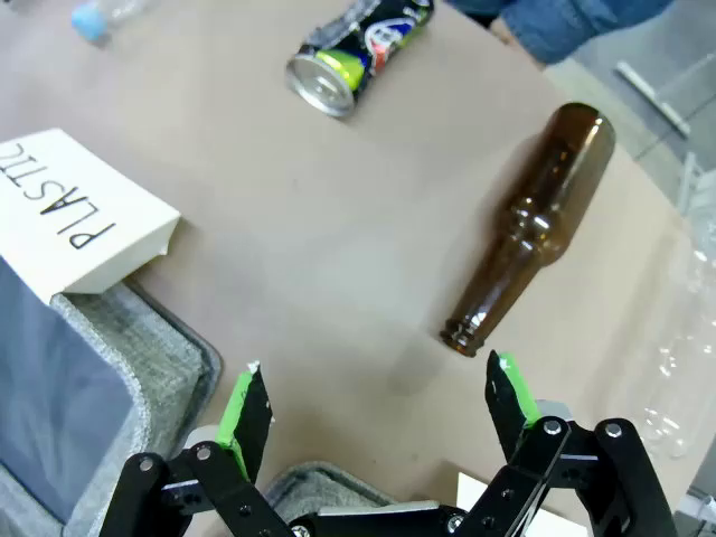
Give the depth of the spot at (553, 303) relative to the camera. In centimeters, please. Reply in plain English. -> Estimated at 26.7 centimeters.
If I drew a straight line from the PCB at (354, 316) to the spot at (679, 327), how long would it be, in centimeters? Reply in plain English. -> I can't find the PCB in this picture.
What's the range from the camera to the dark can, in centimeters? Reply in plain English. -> About 22.3 centimeters from the camera.
